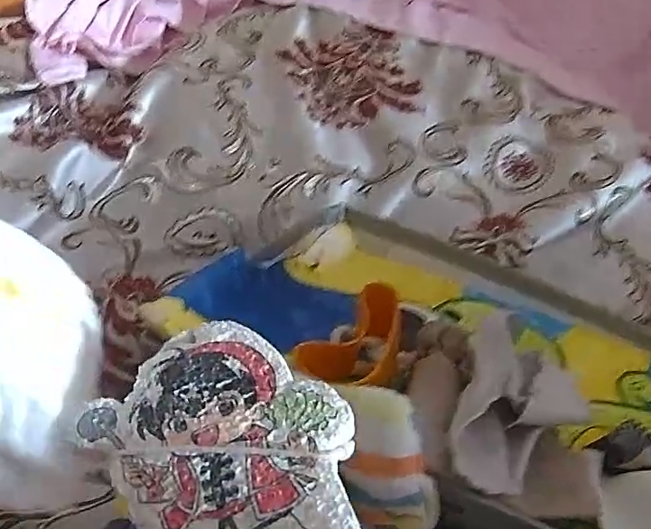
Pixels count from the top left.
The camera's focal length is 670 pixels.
The distance from the camera to point x=314, y=255 is 49.7cm.
From where the picture was taken, point x=66, y=10 is about 74.1cm away.
The estimated depth of point x=200, y=316 from the camera is 36.5cm.
Along the optical axis, point x=194, y=78 is offset behind point x=466, y=510 by 37.6cm.
A string stretched from point x=66, y=10 to point x=466, y=510 would measure 73.5cm.
The depth at point x=154, y=243 is 48.0cm.
As far as I can tell, point x=96, y=237 is 47.7cm from the camera.
The direct distance between point x=96, y=237 and point x=200, y=316 works out to 15.8cm.
